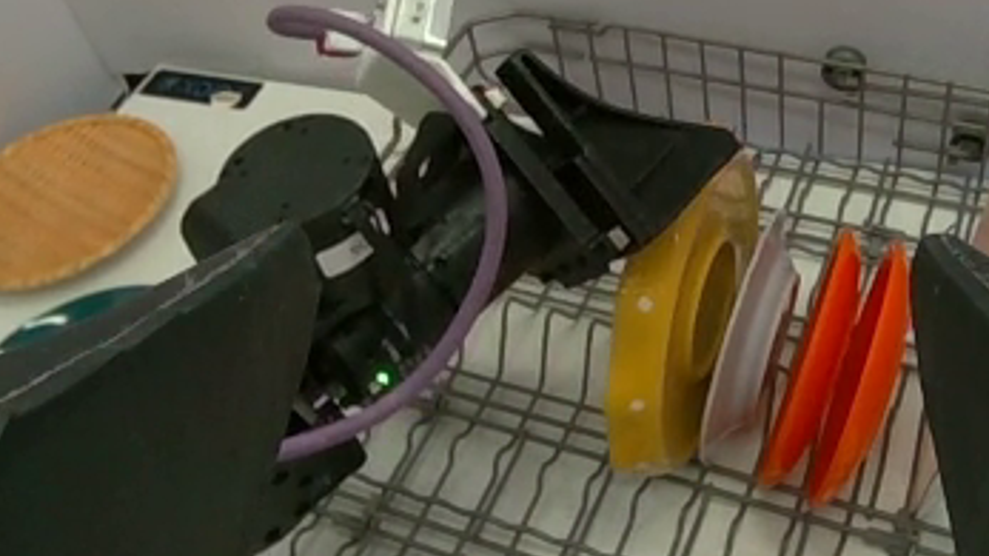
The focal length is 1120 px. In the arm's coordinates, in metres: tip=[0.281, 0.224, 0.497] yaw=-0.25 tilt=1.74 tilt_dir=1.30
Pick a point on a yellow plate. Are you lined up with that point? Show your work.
Yellow plate: pixel (676, 292)
Spot straight below the gripper: below the picture
Offset right in the picture: about -0.024 m
Offset up in the picture: about 0.258 m
Picture right, in the arm's axes = (cos(yaw), sin(yaw)) = (cos(-0.25), sin(-0.25)) = (0.969, -0.247)
Picture up, in the arm's axes = (-sin(yaw), cos(yaw)) = (0.247, 0.969)
Move = offset right * picture right + offset up * picture up = -0.024 * (0.969, -0.247) + 0.258 * (0.247, 0.969) = (0.040, 0.256) m
Target = tip + move = (0.281, 0.224) + (0.040, 0.256) = (0.321, 0.480) m
Length of the move = sqrt(0.040^2 + 0.256^2) = 0.259 m
Lined up (within 0.02 m)? 0.259 >= 0.02, so no
